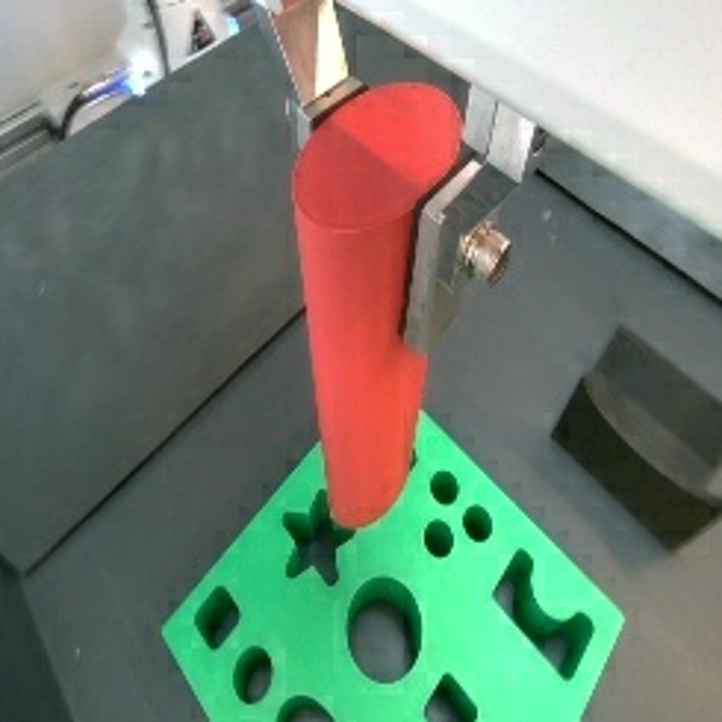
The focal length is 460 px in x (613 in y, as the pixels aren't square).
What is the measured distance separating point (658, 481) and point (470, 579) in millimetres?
165

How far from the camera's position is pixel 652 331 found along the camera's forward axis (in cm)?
49.0

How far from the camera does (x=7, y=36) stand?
26.08 inches

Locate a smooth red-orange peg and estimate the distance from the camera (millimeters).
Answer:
[358,372], 151 millimeters

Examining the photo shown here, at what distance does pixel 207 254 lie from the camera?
1.432 ft

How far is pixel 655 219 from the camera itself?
55.8 centimetres

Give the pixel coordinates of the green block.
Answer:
[540,652]

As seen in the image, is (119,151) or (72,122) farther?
(72,122)

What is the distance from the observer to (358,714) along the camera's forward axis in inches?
11.59

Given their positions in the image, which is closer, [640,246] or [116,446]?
[116,446]

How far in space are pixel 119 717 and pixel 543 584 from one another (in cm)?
32.2

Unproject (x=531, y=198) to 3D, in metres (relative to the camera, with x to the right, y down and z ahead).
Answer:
(0.213, -0.152, 0.581)

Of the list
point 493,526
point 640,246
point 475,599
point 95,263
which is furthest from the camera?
point 640,246

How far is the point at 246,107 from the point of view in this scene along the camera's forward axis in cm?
44.4

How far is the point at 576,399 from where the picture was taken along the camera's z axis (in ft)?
1.288

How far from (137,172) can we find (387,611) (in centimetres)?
34.9

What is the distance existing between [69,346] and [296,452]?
0.204 metres

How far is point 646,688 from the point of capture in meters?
0.345

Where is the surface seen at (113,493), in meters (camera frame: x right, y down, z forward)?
(-0.227, 0.091, 0.413)
